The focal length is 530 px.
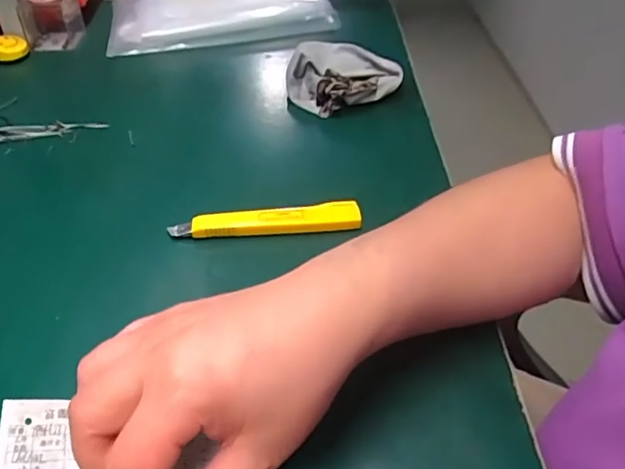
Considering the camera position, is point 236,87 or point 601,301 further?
point 236,87

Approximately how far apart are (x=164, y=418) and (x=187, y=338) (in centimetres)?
3.2

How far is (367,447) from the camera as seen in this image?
265 millimetres

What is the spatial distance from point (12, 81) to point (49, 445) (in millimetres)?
480

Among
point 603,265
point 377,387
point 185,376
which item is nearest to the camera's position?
point 185,376

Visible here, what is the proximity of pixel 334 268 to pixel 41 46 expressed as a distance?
0.545 meters

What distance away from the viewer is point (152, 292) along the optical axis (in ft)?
1.955

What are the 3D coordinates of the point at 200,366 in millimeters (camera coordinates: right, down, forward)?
(-44, 50, 198)

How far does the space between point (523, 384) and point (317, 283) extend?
0.379m

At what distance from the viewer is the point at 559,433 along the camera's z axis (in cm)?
28.3

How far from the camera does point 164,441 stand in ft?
0.629

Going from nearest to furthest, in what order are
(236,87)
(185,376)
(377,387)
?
(185,376) → (377,387) → (236,87)

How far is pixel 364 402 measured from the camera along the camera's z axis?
0.281m

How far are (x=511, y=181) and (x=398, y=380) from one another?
136 millimetres

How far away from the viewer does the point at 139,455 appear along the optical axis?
190 millimetres

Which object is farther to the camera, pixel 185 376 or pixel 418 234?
pixel 418 234

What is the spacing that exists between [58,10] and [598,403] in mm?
603

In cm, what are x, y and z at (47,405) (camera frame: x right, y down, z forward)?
(-13.1, 8.5, 24.3)

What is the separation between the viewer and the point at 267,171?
0.584m

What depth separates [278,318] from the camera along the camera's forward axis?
22.2 cm

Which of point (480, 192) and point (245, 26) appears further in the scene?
point (245, 26)

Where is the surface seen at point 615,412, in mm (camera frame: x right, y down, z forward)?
(126, 76, 261)

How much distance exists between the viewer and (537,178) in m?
0.332
